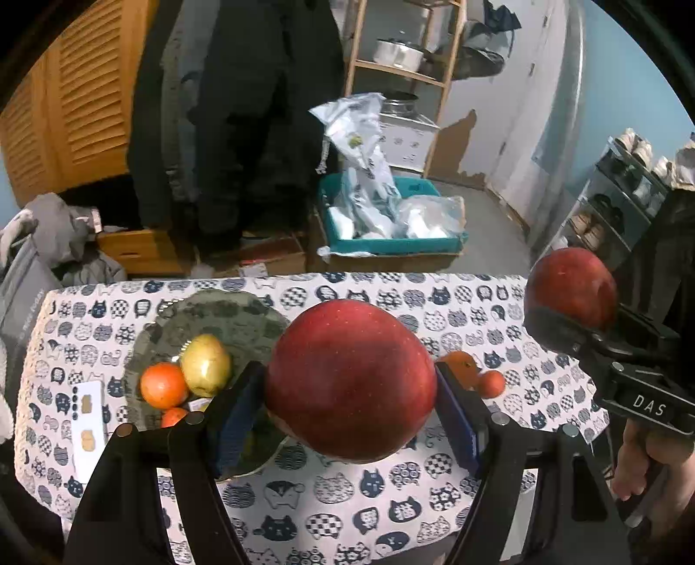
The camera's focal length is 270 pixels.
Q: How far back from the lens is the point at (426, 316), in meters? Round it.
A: 0.43 meters
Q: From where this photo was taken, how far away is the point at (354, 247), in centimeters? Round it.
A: 55 centimeters
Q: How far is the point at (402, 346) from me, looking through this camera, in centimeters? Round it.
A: 9 centimeters
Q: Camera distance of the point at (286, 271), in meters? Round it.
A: 0.77 meters
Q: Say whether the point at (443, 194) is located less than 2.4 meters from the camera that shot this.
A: yes
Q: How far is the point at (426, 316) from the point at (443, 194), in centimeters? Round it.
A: 141 centimeters
